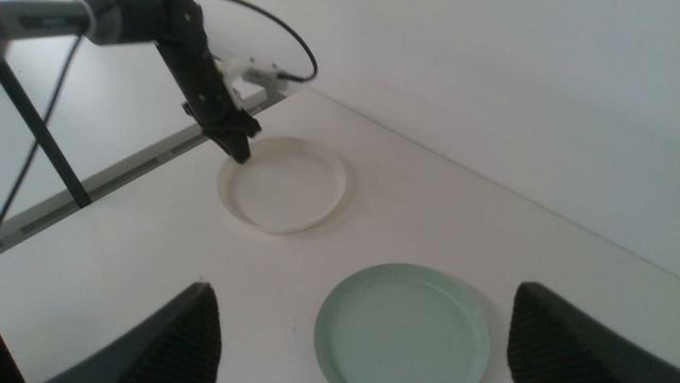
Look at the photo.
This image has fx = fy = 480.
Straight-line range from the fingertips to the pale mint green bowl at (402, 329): 43.5 cm.
